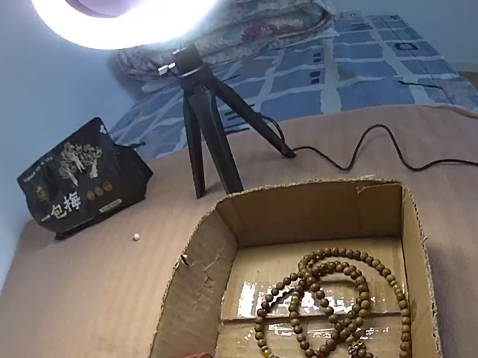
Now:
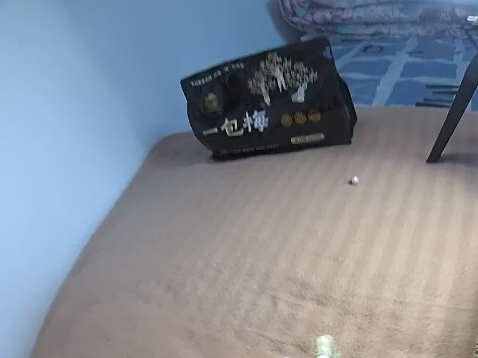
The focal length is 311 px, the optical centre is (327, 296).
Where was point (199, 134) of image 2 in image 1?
[39, 222]
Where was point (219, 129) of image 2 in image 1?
[50, 215]
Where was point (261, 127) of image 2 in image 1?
[77, 206]
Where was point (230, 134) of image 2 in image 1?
[59, 217]
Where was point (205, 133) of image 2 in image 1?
[42, 220]
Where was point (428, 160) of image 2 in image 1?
[197, 196]
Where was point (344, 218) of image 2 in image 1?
[126, 274]
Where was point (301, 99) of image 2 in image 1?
[95, 174]
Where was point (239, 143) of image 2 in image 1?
[68, 222]
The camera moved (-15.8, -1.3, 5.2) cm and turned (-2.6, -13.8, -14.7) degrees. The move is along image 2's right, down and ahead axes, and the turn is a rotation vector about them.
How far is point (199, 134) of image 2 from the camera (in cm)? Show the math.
In image 1: (39, 222)
Lens distortion: too large to triangulate
Estimated depth ≈ 39.5 cm
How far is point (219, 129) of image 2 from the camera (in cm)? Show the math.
In image 1: (50, 215)
Lens distortion: too large to triangulate
Estimated depth ≈ 38.3 cm
